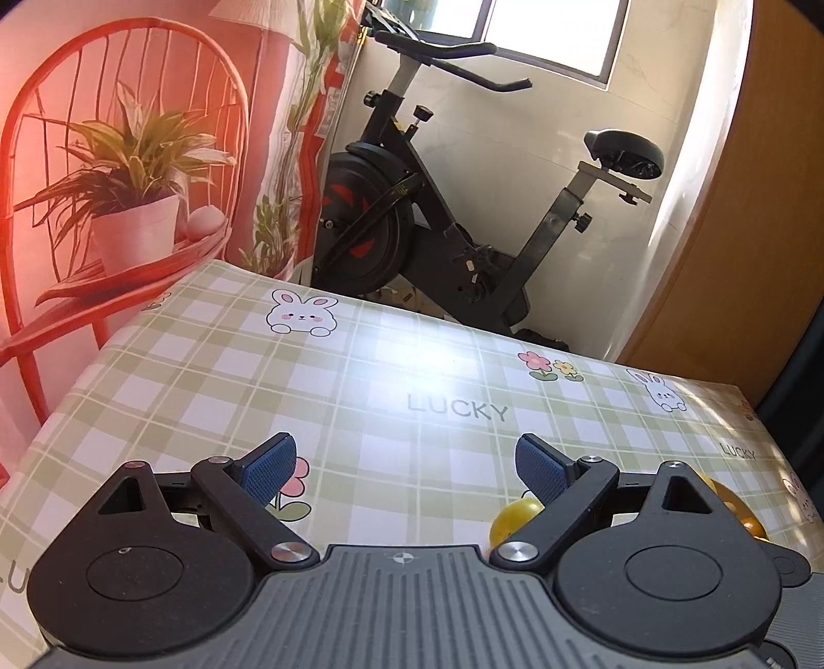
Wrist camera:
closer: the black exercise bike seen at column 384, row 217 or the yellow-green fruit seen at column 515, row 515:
the yellow-green fruit
